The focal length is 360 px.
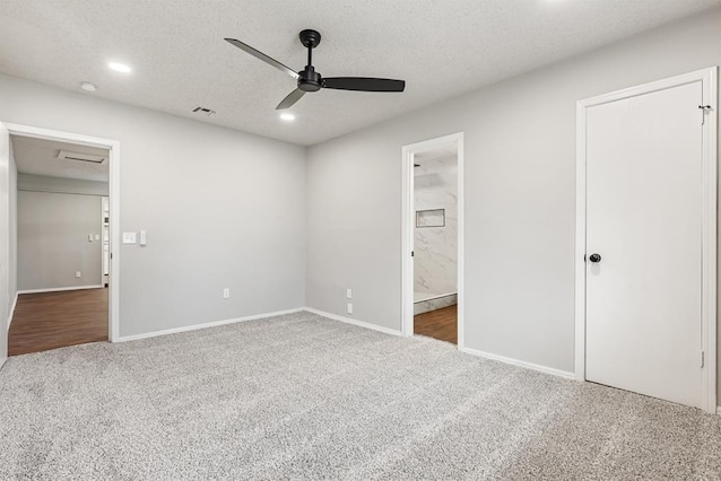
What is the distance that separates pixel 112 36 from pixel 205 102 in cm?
118

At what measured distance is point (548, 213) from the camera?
9.34ft

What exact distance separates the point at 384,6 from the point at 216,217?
3164 mm

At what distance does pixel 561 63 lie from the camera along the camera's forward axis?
9.12ft

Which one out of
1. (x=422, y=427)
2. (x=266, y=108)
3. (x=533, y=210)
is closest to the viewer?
(x=422, y=427)

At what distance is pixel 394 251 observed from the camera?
13.4ft

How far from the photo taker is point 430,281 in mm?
6361

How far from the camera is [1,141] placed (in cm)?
293

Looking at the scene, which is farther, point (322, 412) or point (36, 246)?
point (36, 246)

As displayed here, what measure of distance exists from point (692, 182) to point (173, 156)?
459 centimetres

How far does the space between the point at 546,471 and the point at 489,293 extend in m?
1.72

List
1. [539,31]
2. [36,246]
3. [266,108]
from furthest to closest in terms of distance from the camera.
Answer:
[36,246] → [266,108] → [539,31]

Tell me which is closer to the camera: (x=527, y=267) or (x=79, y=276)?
(x=527, y=267)

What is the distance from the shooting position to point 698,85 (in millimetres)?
2206

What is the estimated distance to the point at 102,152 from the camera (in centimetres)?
519

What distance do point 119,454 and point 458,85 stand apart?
3535mm

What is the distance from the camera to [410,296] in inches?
156

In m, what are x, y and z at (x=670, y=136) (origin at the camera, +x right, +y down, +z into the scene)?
(1.99, -0.67, 2.29)

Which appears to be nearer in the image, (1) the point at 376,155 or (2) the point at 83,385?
(2) the point at 83,385

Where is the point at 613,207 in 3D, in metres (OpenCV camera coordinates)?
(1.78, -0.24, 2.52)

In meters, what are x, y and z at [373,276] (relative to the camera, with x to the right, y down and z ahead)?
(0.16, 0.43, 4.32)

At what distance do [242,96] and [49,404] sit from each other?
287 cm

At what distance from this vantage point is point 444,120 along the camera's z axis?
3.59 metres
